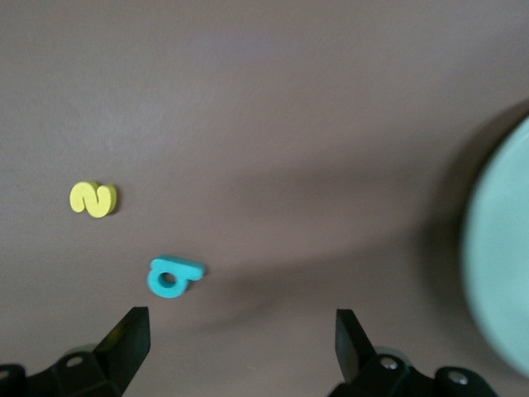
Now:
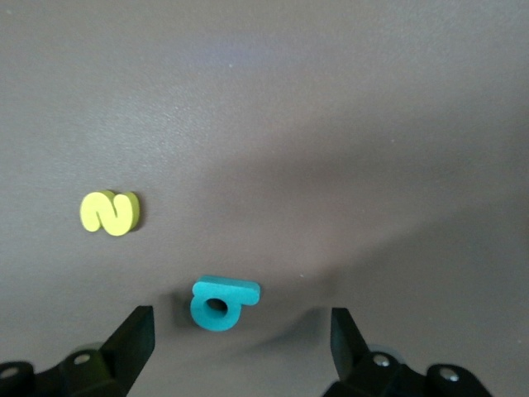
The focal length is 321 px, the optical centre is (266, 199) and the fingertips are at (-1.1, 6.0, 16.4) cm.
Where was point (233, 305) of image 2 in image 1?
[181, 279]
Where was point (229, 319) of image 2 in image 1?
[177, 289]
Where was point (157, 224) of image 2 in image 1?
[130, 211]
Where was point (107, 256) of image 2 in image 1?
[87, 232]
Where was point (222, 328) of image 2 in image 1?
[171, 296]
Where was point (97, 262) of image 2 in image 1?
[79, 236]
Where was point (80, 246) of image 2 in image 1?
[66, 222]
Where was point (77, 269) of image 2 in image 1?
[62, 240]
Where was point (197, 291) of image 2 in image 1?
[154, 266]
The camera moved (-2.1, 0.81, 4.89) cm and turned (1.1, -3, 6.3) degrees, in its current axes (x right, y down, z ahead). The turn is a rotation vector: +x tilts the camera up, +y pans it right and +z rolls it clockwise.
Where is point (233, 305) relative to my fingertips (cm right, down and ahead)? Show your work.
Match in image 1: (181, 279)
Lens distortion: small
Without the rotation = (181, 279) rotated by (-1.1, 3, -6.3) degrees = (208, 292)
Disparity in x = 208 - 233 = -25 px
Pixels from centre = 208 - 266 = -58 px
Depth = (focal length × move right - pixels from centre × move ahead) / disparity = (321 × (-2.1) - (-58) × 4.89) / (-25) = (-674.1 - (-283.62)) / (-25) = -390.48 / (-25) = 15.6 cm
Right of the camera = (x - centre x) × depth / focal length = (233 - 266) × 15.6 / 321 = -1.6 cm
Down from the camera = (y - centre y) × depth / focal length = (305 - 199) × 15.6 / 321 = 5.2 cm
Offset = (right, down, depth) - fingertips = (-1.6, 5.2, 15.6) - (-1.1, 6.0, 16.4) = (-0.5, -0.8, -0.8) cm
Between the fingers? yes
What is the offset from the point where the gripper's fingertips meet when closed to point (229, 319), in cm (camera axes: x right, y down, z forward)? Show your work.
Match in image 1: (177, 289)
Lens distortion: small
Without the rotation = (177, 289) rotated by (-1.1, 3, -6.3) degrees = (205, 303)
Disparity in x = 205 - 229 = -24 px
Pixels from centre = 205 - 266 = -61 px
Depth = (focal length × move right - pixels from centre × move ahead) / disparity = (321 × (-2.1) - (-61) × 4.89) / (-24) = (-674.1 - (-298.29)) / (-24) = -375.81 / (-24) = 15.7 cm
Right of the camera = (x - centre x) × depth / focal length = (229 - 266) × 15.7 / 321 = -1.8 cm
Down from the camera = (y - centre y) × depth / focal length = (319 - 199) × 15.7 / 321 = 5.9 cm
Offset = (right, down, depth) - fingertips = (-1.8, 5.9, 15.7) - (-1.1, 6.0, 16.4) = (-0.7, -0.1, -0.7) cm
Between the fingers? yes
